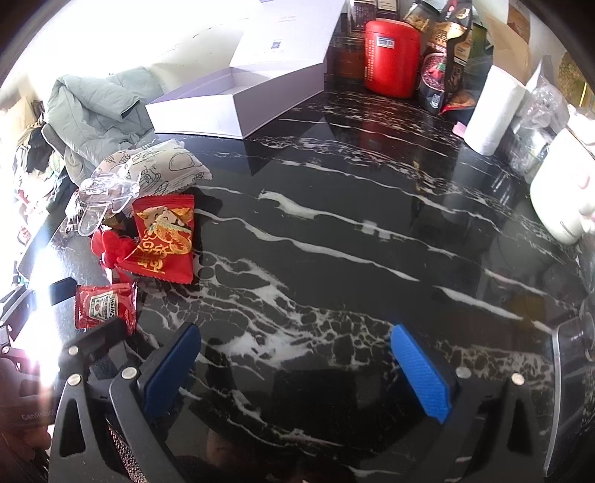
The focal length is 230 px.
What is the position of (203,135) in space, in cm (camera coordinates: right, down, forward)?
(-12.7, -16.9, 26.6)

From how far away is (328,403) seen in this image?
9.8 cm

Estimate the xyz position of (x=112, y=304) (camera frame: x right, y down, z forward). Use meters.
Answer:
(-0.135, 0.035, 0.127)

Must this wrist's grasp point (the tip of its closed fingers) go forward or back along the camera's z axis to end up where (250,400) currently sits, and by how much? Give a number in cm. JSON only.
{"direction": "back", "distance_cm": 2.8}

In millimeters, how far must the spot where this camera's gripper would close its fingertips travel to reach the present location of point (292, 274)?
28

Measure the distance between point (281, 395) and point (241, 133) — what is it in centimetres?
25.9

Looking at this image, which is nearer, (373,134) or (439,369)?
(439,369)

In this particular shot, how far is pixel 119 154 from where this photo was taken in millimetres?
191

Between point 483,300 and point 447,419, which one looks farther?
point 483,300

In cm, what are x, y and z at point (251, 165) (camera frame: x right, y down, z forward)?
(-4.3, -8.9, 20.7)

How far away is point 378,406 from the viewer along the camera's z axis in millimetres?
93

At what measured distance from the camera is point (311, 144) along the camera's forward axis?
22.1cm

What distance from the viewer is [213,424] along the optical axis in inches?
3.66

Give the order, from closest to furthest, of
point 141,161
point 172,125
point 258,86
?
point 141,161, point 258,86, point 172,125

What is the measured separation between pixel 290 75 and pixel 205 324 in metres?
0.32

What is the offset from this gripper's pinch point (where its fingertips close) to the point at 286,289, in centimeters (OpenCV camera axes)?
(-0.7, -1.8, 0.6)

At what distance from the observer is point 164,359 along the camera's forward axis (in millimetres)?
73

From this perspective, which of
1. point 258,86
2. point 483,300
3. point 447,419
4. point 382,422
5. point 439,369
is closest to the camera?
point 447,419

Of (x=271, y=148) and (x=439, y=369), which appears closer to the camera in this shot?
(x=439, y=369)

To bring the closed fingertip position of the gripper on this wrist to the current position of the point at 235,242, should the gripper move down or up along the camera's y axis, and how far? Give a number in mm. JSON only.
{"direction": "up", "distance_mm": 47}

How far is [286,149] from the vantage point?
0.22 meters

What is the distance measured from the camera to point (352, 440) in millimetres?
85

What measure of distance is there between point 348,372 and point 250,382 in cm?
5.2

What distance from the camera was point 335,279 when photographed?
135mm

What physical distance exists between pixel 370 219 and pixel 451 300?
0.08 m

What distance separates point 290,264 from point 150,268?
3.71 inches

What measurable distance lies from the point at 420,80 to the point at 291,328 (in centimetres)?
45.5
